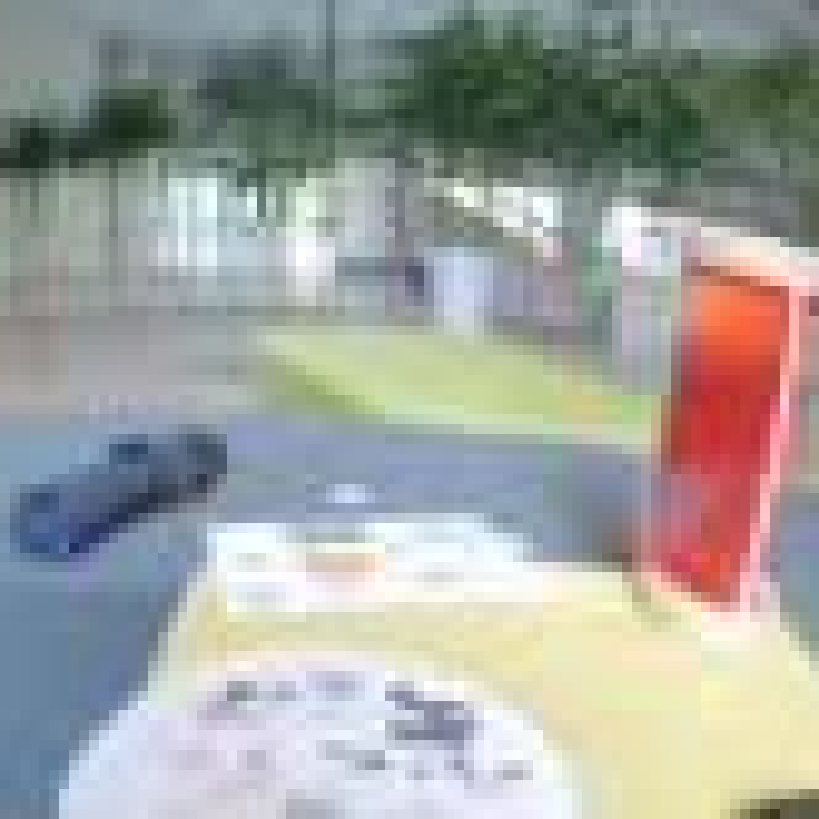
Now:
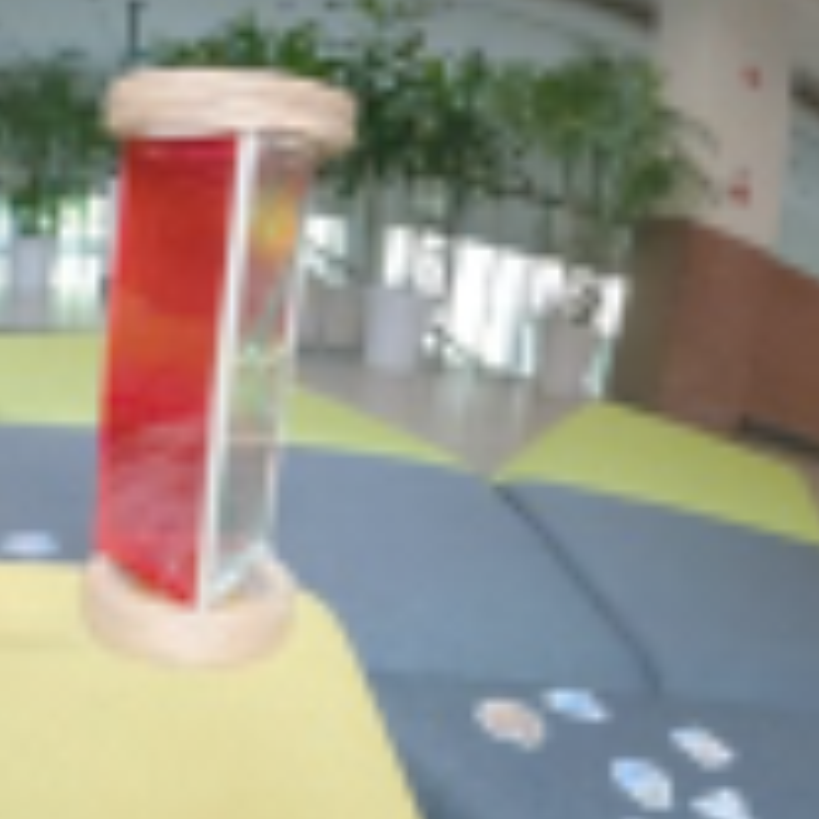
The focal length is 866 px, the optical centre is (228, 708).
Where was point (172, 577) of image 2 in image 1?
[722, 588]
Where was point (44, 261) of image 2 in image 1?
[279, 240]
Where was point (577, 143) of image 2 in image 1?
[788, 132]
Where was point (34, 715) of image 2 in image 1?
[652, 684]
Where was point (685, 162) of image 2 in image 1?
out of view
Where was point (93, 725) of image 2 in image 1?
[693, 692]
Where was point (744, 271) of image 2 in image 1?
out of view
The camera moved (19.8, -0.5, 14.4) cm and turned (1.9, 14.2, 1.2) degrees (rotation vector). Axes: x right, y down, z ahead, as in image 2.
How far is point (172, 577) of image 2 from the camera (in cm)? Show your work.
In image 1: (722, 588)
Lens distortion: too large to triangulate
Depth ≈ 37.4 cm
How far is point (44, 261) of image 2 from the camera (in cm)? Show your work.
In image 1: (279, 240)
Lens distortion: too large to triangulate
Depth ≈ 510.6 cm
